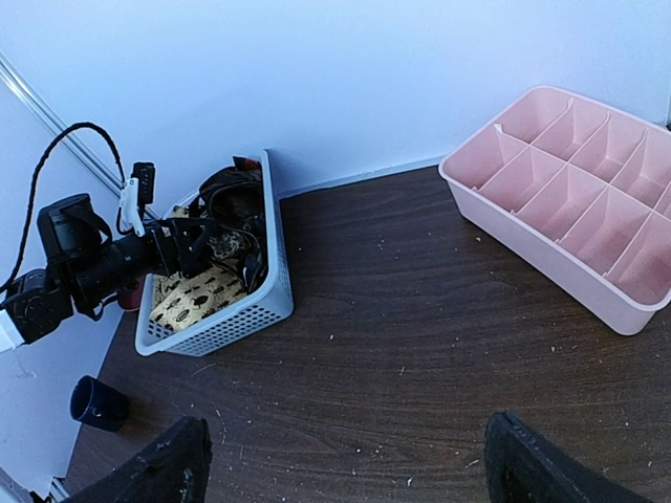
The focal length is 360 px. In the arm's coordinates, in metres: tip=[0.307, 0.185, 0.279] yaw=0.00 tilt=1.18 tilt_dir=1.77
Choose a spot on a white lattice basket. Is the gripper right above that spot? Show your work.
White lattice basket: pixel (232, 320)
Spot straight below the gripper: (469, 476)
Error right in the picture ≈ -0.252 m
Error up in the picture ≈ 0.205 m
Picture right, in the arm's axes = (cos(yaw), sin(yaw)) = (cos(0.00), sin(0.00)) = (1.000, 0.000)
Picture up, in the arm's axes = (-sin(yaw), cos(yaw)) = (0.000, 1.000)
Move = error right × picture right + error up × picture up = -0.252 × (1.000, 0.000) + 0.205 × (0.000, 1.000) = (-0.252, 0.205) m
Goal = tip + move = (0.307, 0.185) + (-0.252, 0.205) = (0.055, 0.390) m
Length of the move = √((-0.252)² + 0.205²) = 0.325 m
Lined up (within 0.02 m)? 0.325 ≥ 0.02, so no
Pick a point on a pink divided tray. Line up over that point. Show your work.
Pink divided tray: pixel (564, 177)
Spot straight below the gripper: (469, 476)
Error right in the picture ≈ 0.191 m
Error up in the picture ≈ 0.278 m
Picture right, in the arm's axes = (cos(yaw), sin(yaw)) = (cos(0.00), sin(0.00)) = (1.000, 0.000)
Picture up, in the arm's axes = (-sin(yaw), cos(yaw)) = (0.000, 1.000)
Move = error right × picture right + error up × picture up = 0.191 × (1.000, 0.000) + 0.278 × (0.000, 1.000) = (0.191, 0.278) m
Goal = tip + move = (0.307, 0.185) + (0.191, 0.278) = (0.498, 0.463) m
Length of the move = √(0.191² + 0.278²) = 0.337 m
Lined up to begin with (within 0.02 m)? 0.337 ≥ 0.02, so no
